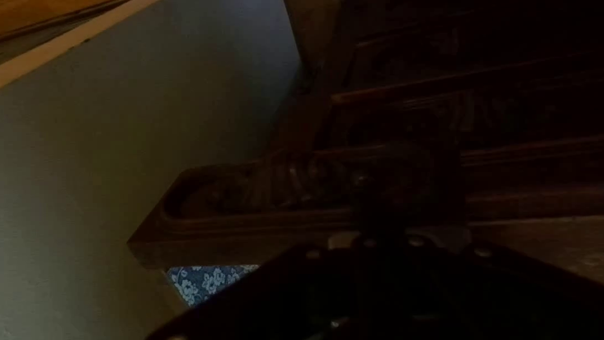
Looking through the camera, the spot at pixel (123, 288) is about 463 mm away.
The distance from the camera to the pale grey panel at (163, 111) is 559 mm.
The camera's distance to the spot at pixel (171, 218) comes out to 227 mm.
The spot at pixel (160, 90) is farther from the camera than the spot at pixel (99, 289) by 123 mm.
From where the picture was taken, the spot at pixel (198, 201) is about 235 mm away.
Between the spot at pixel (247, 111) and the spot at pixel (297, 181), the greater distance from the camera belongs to the spot at pixel (247, 111).
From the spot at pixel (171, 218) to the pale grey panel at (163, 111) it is 368 mm.
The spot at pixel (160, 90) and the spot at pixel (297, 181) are 412 mm apart.
